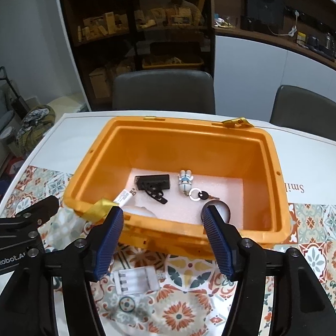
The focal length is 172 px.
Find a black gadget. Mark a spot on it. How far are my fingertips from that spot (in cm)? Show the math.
Where the fingertips would meet: at (164, 213), depth: about 12.9 cm
Black gadget: at (152, 184), depth: about 33.8 cm
Ahead = object depth - fingertip depth = 33.8 - 12.9 = 20.9 cm
Right of the fingertips: about -2.2 cm
Down from the fingertips: about 0.0 cm
Total distance = sqrt(ahead^2 + right^2 + down^2) = sqrt(20.9^2 + (-2.2)^2 + 0.0^2) = 21.0 cm
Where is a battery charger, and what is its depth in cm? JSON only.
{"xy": [137, 280], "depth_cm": 24.8}
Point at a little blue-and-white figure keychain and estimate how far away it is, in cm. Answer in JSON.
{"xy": [185, 183], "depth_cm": 33.2}
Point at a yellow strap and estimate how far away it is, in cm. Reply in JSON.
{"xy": [99, 209], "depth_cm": 18.5}
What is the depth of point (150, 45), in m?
1.055
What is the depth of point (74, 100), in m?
1.308
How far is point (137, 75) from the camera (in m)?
0.560
